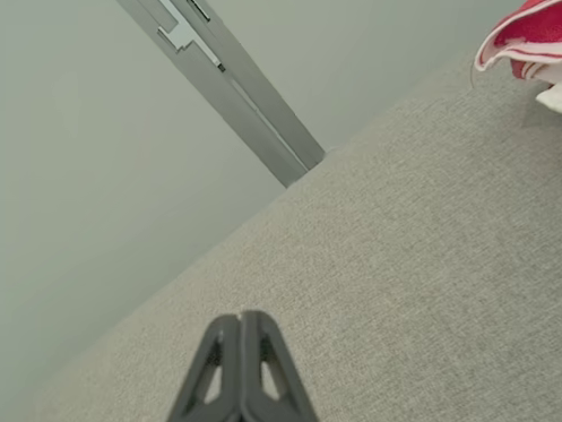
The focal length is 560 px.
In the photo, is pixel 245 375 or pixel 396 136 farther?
pixel 396 136

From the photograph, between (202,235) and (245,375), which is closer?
(245,375)

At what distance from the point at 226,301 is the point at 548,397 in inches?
8.86

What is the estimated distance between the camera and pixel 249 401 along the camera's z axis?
79mm

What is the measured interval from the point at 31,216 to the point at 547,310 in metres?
0.706

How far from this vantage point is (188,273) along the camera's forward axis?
467 millimetres

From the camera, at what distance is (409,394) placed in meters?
0.225

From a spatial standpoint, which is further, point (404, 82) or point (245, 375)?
point (404, 82)

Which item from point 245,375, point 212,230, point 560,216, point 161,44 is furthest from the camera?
point 212,230

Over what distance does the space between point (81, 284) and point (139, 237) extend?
0.123 m

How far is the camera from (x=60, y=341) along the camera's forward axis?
848mm

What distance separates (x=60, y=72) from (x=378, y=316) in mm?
569

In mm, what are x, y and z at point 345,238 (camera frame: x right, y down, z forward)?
(38, 17, 336)

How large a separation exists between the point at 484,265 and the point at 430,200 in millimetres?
66

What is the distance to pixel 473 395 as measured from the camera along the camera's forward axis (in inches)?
8.20

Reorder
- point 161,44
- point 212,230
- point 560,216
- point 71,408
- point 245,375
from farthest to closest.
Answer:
1. point 212,230
2. point 161,44
3. point 71,408
4. point 560,216
5. point 245,375

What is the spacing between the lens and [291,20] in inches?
27.52

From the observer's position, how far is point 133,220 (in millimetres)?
778

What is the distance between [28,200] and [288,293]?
55.0 cm

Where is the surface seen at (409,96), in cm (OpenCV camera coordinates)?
(9.5, -8.3, 44.1)

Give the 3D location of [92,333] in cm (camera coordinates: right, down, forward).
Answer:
(-30.0, 19.4, 84.6)

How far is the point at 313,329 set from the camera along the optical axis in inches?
11.44

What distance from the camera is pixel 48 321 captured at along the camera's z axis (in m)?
0.831
